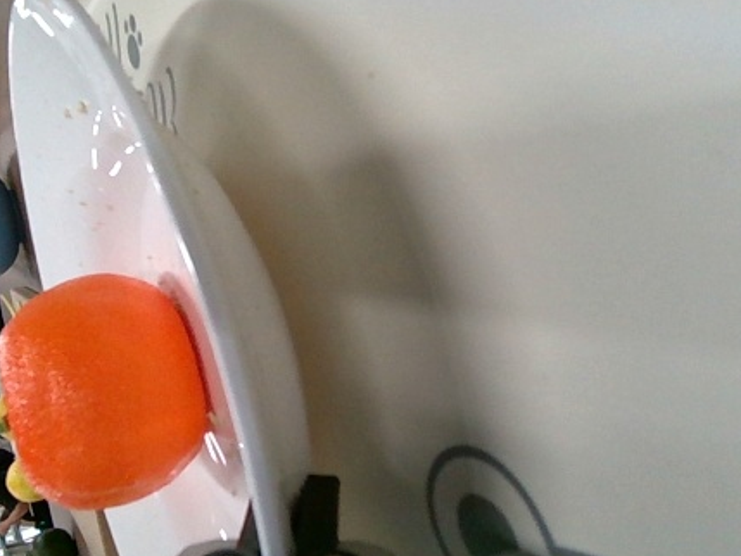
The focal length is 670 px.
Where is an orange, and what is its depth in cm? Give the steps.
Position in the image: (101, 375)
Edge pixels: (73, 280), (131, 499)
Size in the image = √((131 − 73)² + (499 − 280)²) = 227 px
Actual size ≈ 6.5 cm
Distance = focal length × actual size / size in the image = 670 × 6.5 / 227 = 19.2 cm
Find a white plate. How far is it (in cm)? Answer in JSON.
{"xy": [123, 201], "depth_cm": 22.9}
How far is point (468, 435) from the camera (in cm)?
12.9
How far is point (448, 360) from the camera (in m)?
0.130
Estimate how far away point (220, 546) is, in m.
0.125
